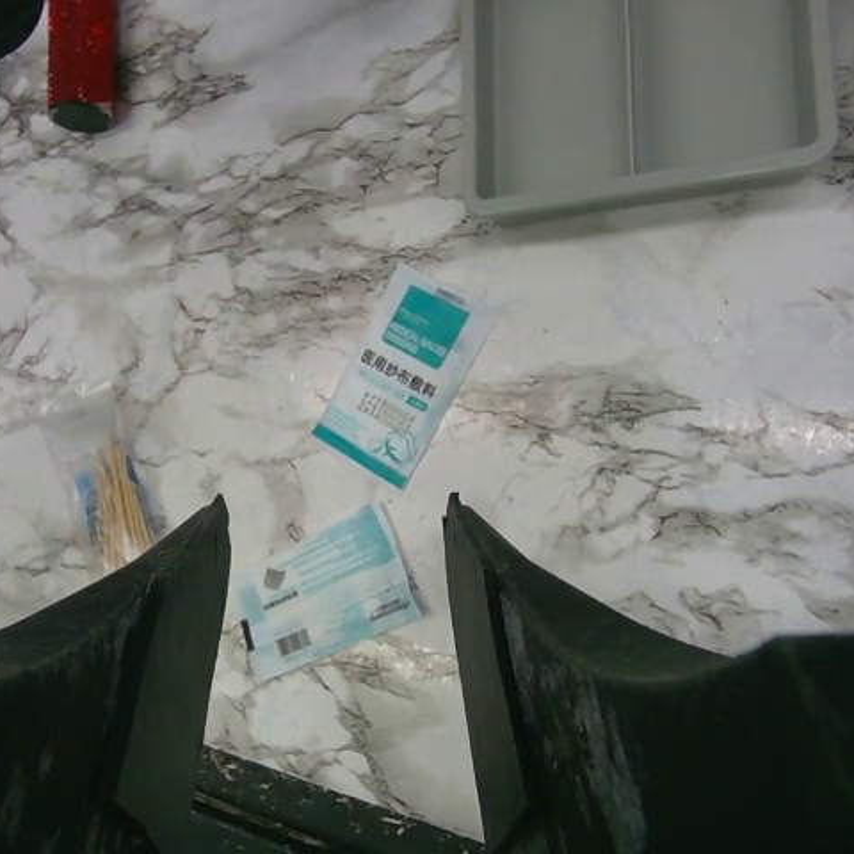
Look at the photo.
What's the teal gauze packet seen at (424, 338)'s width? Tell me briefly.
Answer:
Close to 2.2 inches.
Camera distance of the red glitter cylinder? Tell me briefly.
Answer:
Close to 16.9 inches.
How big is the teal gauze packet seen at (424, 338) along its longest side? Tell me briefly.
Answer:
3.8 inches end to end.
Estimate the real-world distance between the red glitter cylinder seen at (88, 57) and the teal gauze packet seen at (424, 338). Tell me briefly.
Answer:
It comes to 11.3 inches.
